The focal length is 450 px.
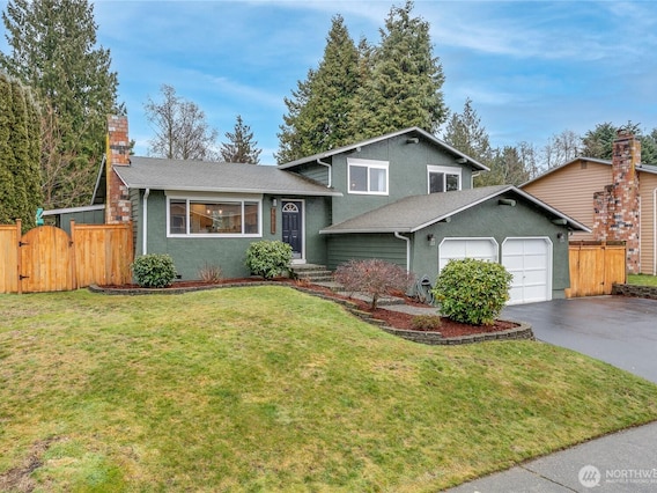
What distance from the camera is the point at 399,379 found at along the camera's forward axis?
6245 millimetres

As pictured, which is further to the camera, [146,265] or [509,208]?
[509,208]

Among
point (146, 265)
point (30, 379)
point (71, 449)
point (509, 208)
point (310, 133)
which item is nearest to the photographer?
point (71, 449)

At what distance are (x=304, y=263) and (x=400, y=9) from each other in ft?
76.2

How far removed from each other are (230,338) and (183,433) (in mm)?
2631

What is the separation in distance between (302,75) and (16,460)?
3617 centimetres

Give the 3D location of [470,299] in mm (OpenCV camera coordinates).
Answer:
(2760, 1026, 8895)

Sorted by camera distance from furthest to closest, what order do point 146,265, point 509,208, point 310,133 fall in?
point 310,133 → point 509,208 → point 146,265

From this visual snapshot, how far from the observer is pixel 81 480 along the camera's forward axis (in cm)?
361

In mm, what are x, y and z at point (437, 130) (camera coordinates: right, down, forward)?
(7563, -8068, 31548)

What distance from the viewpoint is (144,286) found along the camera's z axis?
1211cm

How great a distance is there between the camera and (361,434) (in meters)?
4.88

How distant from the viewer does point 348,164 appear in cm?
1619

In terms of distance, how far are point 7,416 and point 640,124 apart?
44401mm

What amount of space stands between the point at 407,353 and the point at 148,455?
4.30 meters

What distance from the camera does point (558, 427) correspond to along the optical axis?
568 cm

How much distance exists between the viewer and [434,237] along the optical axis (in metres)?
13.0

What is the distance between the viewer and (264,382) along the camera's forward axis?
5696 mm

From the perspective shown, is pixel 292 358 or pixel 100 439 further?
pixel 292 358

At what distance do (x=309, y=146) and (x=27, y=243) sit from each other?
24.7 m

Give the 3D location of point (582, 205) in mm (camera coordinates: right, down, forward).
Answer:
(12900, -2091, 23368)

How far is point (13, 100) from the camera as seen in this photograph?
51.5 feet

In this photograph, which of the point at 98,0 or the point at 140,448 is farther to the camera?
the point at 98,0
